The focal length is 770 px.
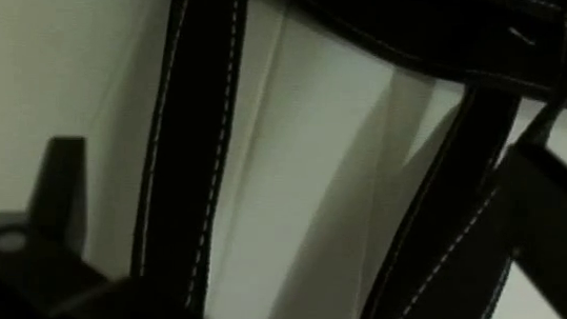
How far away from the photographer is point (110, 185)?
371 mm

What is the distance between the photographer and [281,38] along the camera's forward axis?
0.473 metres

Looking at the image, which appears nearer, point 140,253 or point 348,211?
point 140,253

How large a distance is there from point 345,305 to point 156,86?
14.9 cm

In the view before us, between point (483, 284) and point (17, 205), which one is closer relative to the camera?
point (17, 205)

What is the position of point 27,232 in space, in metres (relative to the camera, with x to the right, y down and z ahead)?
(-0.039, 0.011, 0.114)

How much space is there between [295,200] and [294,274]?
0.139 feet

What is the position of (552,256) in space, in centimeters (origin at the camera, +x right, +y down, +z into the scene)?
(4.7, 1.7, 15.2)

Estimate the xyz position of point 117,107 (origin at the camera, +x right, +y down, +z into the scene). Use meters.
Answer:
(-0.085, -0.026, 0.388)

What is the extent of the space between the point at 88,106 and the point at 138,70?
3.9cm

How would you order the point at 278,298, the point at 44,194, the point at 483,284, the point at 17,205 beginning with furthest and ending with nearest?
1. the point at 483,284
2. the point at 278,298
3. the point at 17,205
4. the point at 44,194

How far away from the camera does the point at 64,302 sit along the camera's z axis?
94mm

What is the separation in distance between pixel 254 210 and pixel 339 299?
6.2 centimetres

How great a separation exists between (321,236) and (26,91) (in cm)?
17.3

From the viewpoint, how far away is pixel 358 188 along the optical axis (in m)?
0.458

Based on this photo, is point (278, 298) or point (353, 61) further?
point (353, 61)

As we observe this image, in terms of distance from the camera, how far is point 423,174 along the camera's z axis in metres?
0.495

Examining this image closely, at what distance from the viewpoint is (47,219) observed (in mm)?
122

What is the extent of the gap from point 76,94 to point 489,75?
0.906ft

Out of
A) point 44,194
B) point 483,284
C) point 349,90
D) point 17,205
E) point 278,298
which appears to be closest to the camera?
point 44,194

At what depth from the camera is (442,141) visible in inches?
20.36

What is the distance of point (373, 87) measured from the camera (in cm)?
50.2

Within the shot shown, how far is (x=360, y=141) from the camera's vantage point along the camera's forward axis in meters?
0.475
